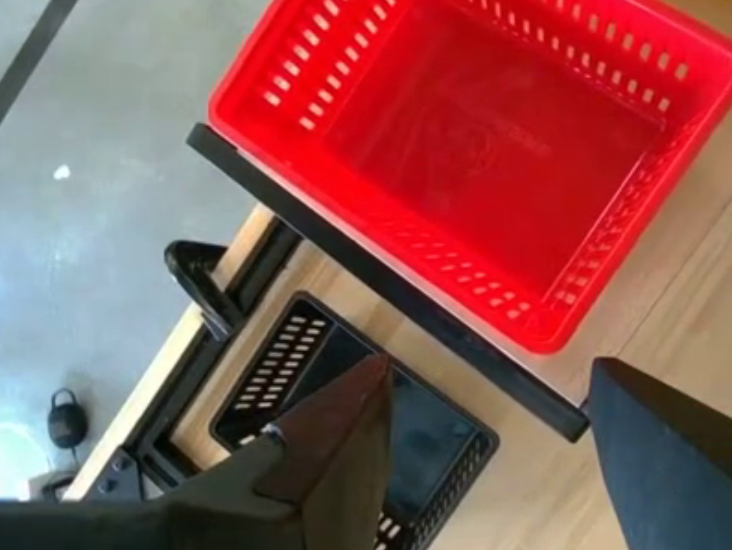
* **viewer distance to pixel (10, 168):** 63.6 inches
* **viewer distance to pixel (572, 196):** 11.3 inches
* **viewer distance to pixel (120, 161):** 59.1 inches
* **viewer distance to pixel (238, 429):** 16.0 inches
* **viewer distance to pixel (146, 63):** 58.9 inches
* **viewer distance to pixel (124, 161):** 58.9 inches
